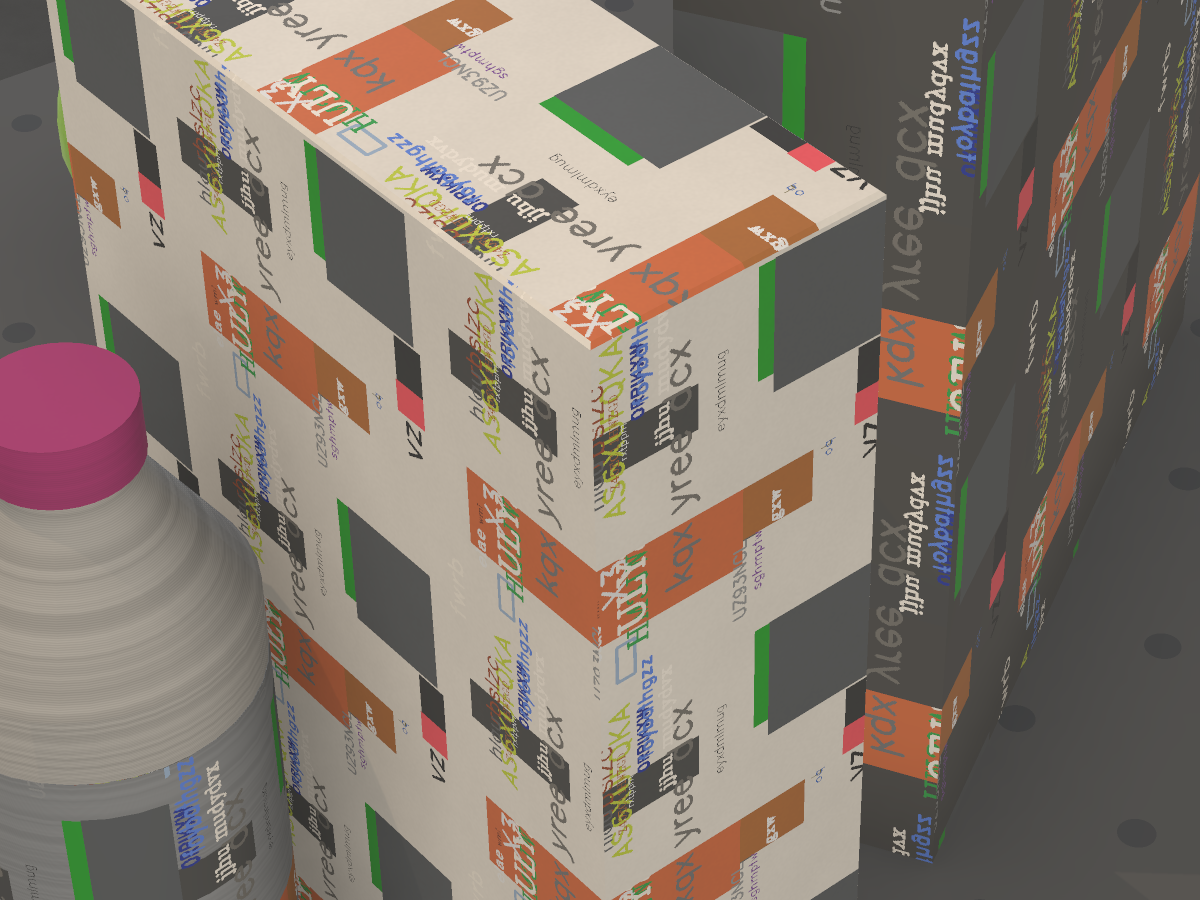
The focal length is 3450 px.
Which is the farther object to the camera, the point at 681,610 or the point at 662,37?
the point at 662,37

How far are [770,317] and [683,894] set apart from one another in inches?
4.78

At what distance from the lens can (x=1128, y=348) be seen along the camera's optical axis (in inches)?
31.17

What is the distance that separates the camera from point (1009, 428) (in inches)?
27.00

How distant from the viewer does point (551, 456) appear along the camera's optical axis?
540mm

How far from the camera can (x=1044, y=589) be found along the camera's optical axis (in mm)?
765

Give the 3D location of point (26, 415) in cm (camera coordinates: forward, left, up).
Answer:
(59.3, 9.8, 0.6)

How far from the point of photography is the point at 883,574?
673 mm

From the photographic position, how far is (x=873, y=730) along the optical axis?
701mm

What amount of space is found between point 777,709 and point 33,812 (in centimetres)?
13.5

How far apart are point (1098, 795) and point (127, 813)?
222 millimetres

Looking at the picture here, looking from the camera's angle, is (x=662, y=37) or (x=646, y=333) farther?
(x=662, y=37)

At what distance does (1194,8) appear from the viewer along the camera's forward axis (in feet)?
2.517

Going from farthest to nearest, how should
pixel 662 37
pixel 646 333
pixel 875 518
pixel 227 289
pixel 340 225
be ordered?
pixel 662 37, pixel 875 518, pixel 227 289, pixel 340 225, pixel 646 333

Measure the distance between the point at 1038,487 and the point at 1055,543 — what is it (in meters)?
0.038

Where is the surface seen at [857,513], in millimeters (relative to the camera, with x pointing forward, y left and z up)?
(585, -44, -11)

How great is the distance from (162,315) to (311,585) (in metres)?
0.057

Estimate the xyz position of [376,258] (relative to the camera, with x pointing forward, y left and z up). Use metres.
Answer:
(0.559, 0.036, 0.031)

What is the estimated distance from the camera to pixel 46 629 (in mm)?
601

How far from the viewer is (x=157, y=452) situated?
668mm

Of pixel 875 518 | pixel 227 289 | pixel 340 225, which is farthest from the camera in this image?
pixel 875 518

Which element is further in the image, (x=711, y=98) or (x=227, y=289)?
(x=227, y=289)

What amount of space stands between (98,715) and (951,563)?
0.169 meters
